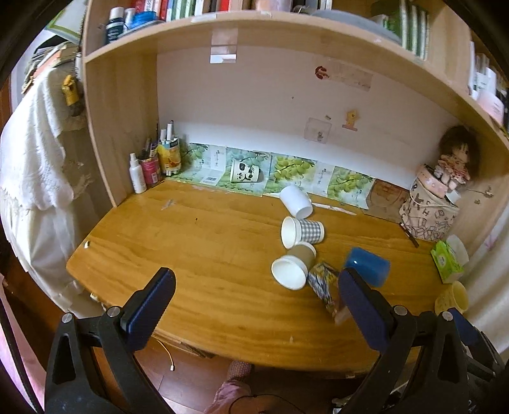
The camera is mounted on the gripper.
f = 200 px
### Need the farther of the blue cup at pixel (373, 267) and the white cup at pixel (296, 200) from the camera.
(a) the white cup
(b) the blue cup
(a)

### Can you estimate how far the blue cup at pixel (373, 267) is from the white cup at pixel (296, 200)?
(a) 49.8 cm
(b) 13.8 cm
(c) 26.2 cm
(c)

